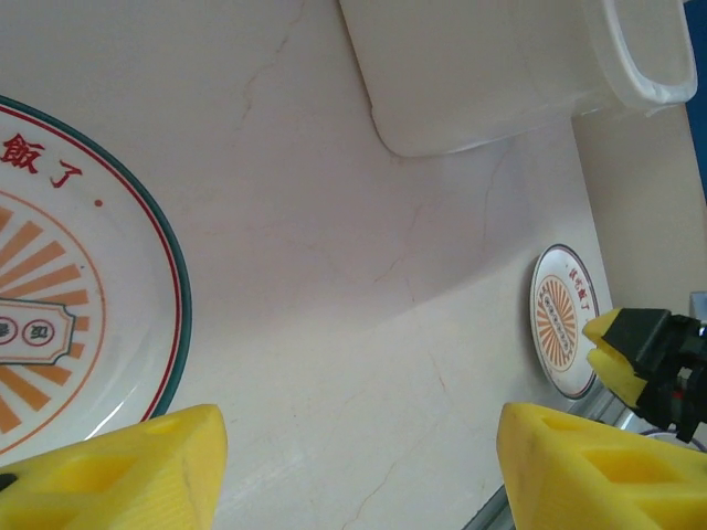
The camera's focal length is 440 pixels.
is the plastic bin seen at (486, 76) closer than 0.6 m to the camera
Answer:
Yes
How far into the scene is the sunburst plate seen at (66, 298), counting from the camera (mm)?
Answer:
190
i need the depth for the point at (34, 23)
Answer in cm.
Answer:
20.1
